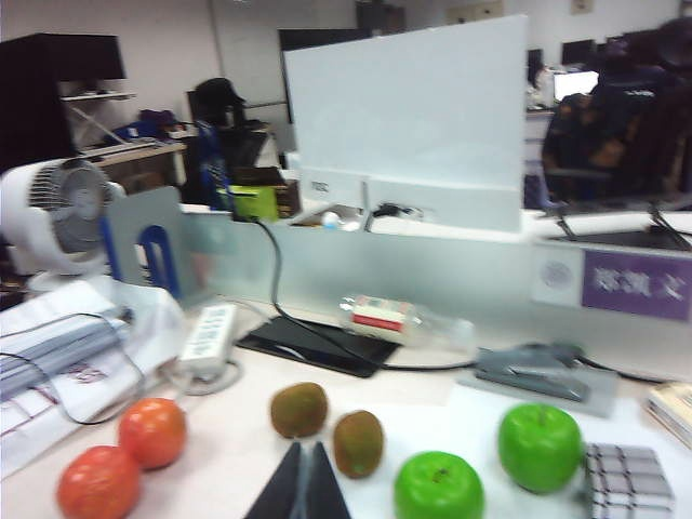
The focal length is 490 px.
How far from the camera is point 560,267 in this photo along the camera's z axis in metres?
0.631

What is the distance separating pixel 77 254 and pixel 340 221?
59.9 cm

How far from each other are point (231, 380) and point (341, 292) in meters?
0.238

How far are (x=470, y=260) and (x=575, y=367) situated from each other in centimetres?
19.4

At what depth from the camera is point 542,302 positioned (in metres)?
0.663

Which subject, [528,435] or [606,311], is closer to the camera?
[528,435]

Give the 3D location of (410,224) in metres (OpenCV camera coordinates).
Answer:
(0.109, -0.063, 0.920)

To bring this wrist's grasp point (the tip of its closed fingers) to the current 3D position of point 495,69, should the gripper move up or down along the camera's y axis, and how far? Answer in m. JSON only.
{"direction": "up", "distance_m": 0.313}

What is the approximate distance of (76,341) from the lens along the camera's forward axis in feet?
2.428

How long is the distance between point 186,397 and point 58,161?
2.104 ft

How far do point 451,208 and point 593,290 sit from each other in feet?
0.931

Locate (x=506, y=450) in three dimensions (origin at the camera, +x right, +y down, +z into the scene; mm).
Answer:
(146, 182, 466)

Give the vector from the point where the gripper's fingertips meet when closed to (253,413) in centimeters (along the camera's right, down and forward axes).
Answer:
(-11.9, 16.5, 54.4)

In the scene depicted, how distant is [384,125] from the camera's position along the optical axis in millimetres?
895

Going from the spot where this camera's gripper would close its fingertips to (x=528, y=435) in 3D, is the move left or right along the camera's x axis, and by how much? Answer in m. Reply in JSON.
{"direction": "right", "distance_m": 0.171}

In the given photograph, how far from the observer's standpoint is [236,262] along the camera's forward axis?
971mm

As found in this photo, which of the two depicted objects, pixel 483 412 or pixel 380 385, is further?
pixel 380 385

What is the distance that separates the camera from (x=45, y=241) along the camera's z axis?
0.975m

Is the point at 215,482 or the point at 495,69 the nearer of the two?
the point at 215,482

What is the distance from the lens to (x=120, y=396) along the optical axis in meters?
0.676

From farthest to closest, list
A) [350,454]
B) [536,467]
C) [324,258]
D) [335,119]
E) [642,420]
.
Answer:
1. [335,119]
2. [324,258]
3. [642,420]
4. [350,454]
5. [536,467]

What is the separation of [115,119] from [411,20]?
3504 mm

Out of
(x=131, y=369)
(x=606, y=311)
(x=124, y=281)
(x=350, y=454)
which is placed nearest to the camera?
(x=350, y=454)

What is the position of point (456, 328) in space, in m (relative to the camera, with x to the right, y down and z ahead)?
(0.150, 0.101, 0.706)

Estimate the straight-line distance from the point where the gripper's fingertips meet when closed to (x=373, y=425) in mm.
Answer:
453

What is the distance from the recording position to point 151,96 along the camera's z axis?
4.464m

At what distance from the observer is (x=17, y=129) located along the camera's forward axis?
145.0 centimetres
